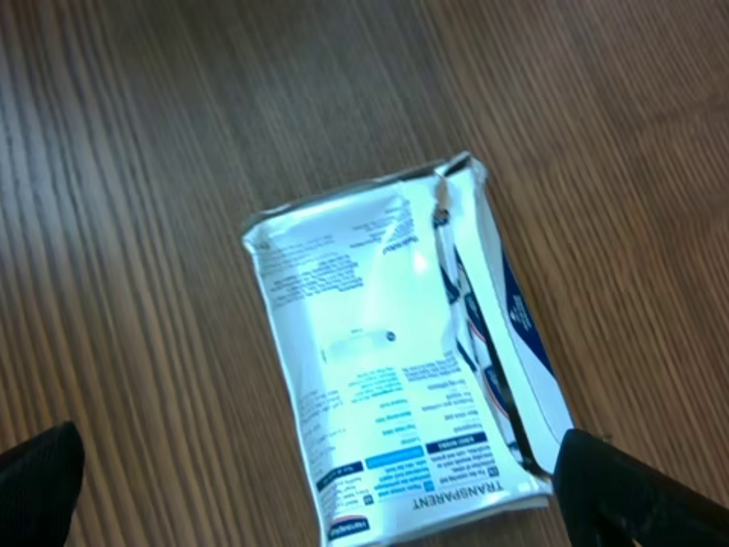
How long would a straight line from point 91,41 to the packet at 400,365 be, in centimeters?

~18.3 cm

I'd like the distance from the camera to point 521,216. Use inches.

Approximately 7.5 in.

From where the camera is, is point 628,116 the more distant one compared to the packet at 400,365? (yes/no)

yes

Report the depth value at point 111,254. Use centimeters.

Point 111,254 sits about 19.1 cm away.

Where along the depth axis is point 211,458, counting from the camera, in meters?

The depth is 0.186 m.

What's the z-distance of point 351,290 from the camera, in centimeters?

Its depth is about 16.3 cm.

